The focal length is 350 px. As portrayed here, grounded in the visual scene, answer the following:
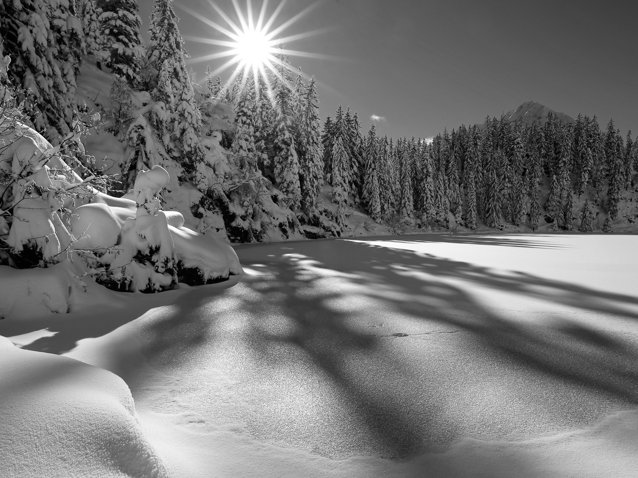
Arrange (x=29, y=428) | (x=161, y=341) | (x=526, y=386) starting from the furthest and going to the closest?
(x=161, y=341) > (x=526, y=386) > (x=29, y=428)

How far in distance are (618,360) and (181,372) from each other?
4280 mm

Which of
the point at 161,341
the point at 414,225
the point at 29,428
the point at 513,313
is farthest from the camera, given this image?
the point at 414,225

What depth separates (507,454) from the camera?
6.89 ft

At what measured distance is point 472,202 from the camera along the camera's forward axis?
50958 mm

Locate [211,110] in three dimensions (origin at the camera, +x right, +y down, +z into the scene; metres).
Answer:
(-6.54, -7.89, 21.44)

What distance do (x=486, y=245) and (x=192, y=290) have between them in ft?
54.6

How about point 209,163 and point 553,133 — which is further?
point 553,133

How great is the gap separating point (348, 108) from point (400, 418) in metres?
45.6

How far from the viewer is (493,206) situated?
53205mm

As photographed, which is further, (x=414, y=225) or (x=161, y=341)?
(x=414, y=225)

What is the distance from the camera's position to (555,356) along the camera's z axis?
11.5 ft

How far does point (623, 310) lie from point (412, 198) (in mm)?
43330

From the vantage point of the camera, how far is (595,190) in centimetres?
6041

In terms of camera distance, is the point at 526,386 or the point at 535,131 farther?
the point at 535,131

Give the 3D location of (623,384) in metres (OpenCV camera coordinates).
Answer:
(2.62, 1.26, 2.88)

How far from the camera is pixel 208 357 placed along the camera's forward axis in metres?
3.72

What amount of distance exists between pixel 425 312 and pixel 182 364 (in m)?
3.47

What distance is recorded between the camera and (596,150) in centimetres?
5952

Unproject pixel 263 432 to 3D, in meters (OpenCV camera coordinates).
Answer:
(-0.38, 1.34, 2.40)

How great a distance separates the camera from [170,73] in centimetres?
1776

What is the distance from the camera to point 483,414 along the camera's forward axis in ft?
8.35

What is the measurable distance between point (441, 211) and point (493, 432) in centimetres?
4798
